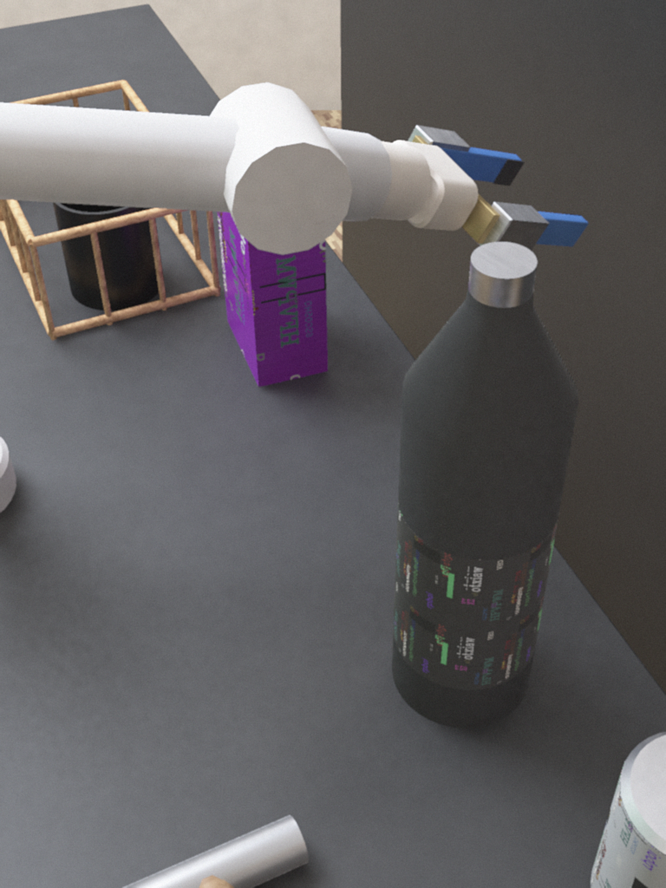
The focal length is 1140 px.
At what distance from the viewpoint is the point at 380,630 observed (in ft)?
2.471

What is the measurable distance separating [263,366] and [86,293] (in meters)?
0.198

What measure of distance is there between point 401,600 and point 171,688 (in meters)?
0.168

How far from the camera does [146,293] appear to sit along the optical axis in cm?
102.4

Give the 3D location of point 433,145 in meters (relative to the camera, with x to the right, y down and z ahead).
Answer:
(0.068, -0.204, 0.776)

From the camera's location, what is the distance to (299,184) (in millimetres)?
624

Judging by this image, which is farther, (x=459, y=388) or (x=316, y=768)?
(x=316, y=768)

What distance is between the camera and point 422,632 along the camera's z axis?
25.64 inches

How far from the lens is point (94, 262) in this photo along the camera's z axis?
985 millimetres

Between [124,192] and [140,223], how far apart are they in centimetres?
35.1

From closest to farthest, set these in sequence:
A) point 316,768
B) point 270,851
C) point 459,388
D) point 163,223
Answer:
1. point 459,388
2. point 270,851
3. point 316,768
4. point 163,223

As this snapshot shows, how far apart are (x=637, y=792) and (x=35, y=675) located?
0.385 m

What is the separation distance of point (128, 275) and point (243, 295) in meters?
0.144

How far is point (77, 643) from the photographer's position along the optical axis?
29.48 inches

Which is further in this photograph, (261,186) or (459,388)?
(261,186)

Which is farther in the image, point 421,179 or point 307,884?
point 421,179

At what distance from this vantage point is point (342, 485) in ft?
2.801

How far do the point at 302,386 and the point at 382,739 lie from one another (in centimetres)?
34.0

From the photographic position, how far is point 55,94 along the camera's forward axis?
43.76 inches

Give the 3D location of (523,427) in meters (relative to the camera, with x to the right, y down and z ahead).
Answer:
(0.090, -0.008, 0.538)

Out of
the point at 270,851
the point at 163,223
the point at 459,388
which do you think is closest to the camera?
the point at 459,388

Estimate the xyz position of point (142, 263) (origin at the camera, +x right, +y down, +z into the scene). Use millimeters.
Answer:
(-168, -159, 1002)

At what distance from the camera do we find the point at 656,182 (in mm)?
1055
